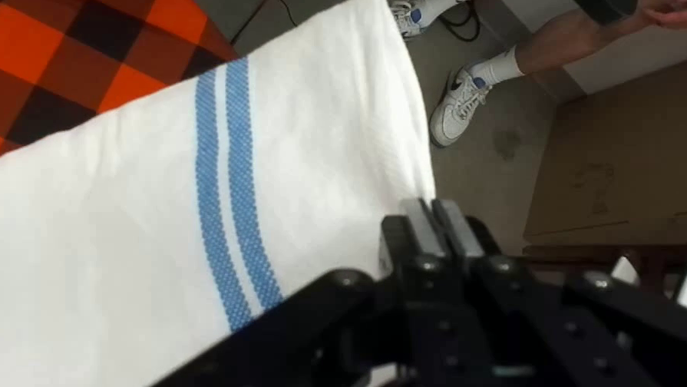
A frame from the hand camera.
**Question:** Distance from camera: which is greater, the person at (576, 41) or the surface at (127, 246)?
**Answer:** the person at (576, 41)

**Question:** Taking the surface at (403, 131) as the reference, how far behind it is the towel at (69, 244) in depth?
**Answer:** 2.8 cm

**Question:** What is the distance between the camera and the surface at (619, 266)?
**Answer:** 112.1 cm

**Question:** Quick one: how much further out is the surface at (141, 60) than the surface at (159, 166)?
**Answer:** 19.1 cm

